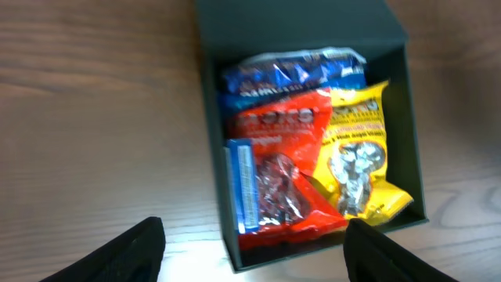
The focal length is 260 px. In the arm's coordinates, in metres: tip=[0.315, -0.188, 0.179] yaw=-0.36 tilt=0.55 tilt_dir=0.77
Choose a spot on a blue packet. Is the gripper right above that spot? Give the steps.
Blue packet: pixel (240, 163)
Spot straight below the gripper: (207, 176)
Offset right in the image ≈ 0.020 m
Offset up in the image ≈ 0.019 m
Image right, in the arm's axes = (cos(yaw), sin(yaw)) = (cos(-0.36), sin(-0.36)) = (0.936, -0.352)
Image up, in the arm's axes = (-sin(yaw), cos(yaw)) = (0.352, 0.936)
Move = offset right × image right + offset up × image up = 0.020 × (0.936, -0.352) + 0.019 × (0.352, 0.936) = (0.025, 0.011) m
Goal = tip + move = (0.315, -0.188) + (0.025, 0.011) = (0.340, -0.177) m
Length of the move = √(0.025² + 0.011²) = 0.027 m
Lined up (within 0.02 m)? 0.027 ≥ 0.02, so no
